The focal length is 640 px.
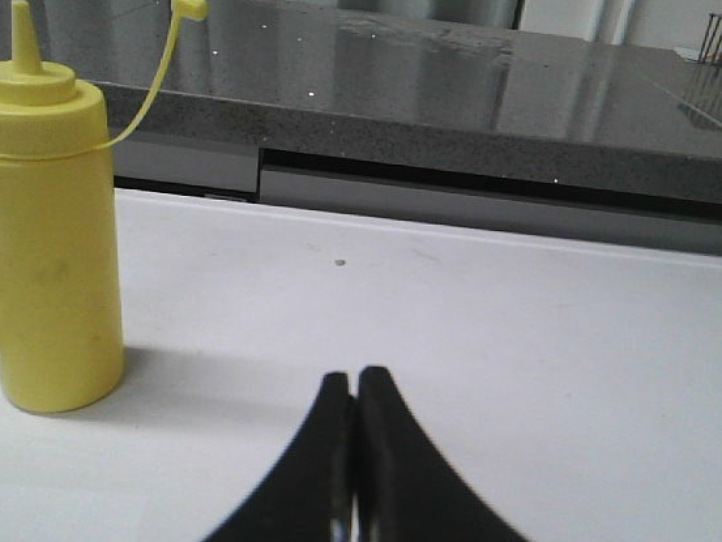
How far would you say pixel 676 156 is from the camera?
1.807 feet

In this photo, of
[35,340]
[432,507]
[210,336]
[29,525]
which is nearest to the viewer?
[432,507]

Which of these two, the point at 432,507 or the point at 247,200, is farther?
the point at 247,200

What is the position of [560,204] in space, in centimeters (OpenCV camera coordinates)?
(18.6, -6.2, 59.9)

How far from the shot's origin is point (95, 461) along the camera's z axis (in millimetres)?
319

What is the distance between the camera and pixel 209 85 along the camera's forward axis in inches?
22.24

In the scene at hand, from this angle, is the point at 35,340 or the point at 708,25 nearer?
the point at 35,340

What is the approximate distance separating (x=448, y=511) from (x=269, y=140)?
50.5 centimetres

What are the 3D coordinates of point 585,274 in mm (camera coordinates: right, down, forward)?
(189, 3, 547)

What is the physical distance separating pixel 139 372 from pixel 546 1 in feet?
3.139

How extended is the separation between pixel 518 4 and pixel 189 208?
774 mm

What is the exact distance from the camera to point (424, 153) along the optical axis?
1.808ft

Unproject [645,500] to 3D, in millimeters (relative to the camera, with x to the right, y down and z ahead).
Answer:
(147, 118, 341)

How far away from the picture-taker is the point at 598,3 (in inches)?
41.46

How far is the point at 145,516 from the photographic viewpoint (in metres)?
0.297

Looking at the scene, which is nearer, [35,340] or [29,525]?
[29,525]

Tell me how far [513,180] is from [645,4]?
0.667 meters

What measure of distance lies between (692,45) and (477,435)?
1.009 m

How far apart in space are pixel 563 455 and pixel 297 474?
0.315 metres

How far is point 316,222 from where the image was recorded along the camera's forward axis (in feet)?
1.870

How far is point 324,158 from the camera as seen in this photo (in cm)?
60.8

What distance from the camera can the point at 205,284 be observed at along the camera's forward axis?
0.467m

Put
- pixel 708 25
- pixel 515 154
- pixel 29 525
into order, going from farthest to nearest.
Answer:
pixel 708 25
pixel 515 154
pixel 29 525
